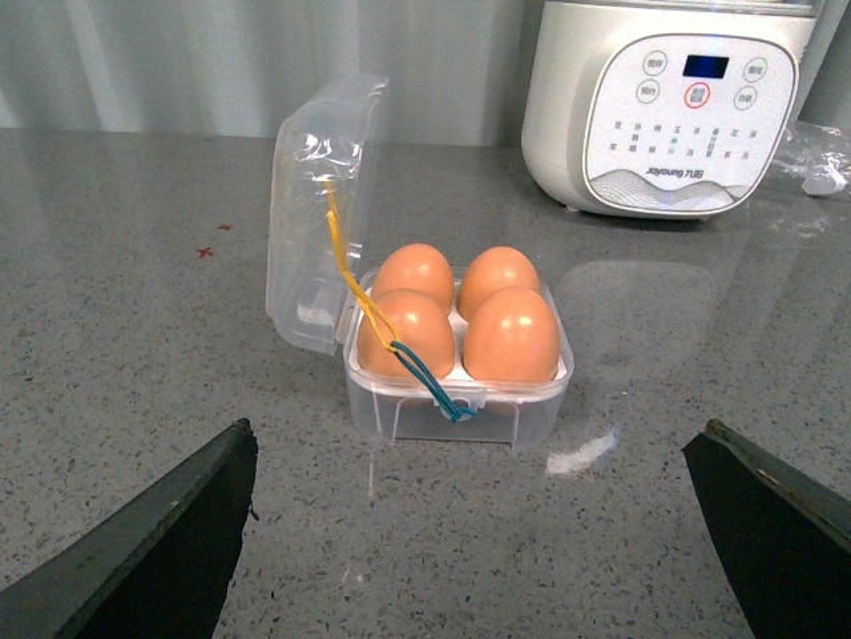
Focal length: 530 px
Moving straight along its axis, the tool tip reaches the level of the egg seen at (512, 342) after 109mm.
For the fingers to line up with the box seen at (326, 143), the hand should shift 40mm left.
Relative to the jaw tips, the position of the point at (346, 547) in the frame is lower.
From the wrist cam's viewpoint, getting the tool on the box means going up.
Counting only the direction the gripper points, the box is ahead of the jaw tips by 98mm.
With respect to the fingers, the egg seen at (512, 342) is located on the right.
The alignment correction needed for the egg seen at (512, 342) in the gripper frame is 28mm right and 46mm down.
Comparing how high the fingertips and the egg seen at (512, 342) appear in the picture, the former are lower.
